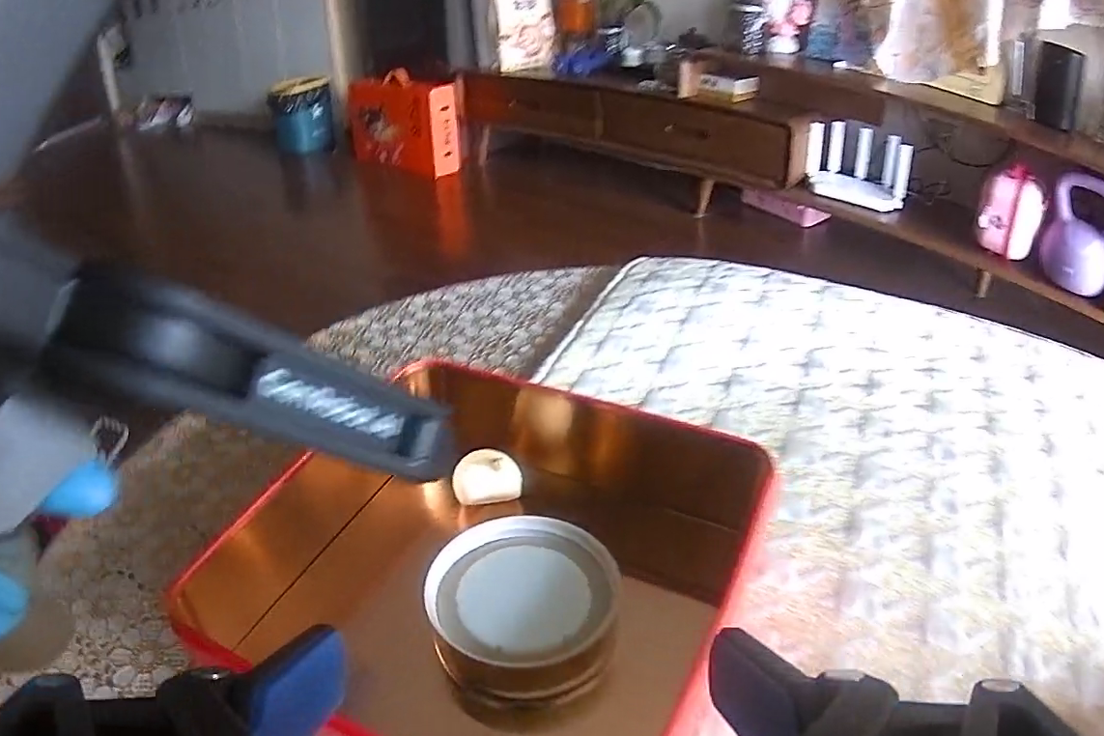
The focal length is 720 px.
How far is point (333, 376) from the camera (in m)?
0.140
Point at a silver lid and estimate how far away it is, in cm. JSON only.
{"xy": [518, 594], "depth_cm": 28.2}
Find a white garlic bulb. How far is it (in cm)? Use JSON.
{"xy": [487, 476], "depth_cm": 33.4}
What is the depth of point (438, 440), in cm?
17.0
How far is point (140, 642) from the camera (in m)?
0.304
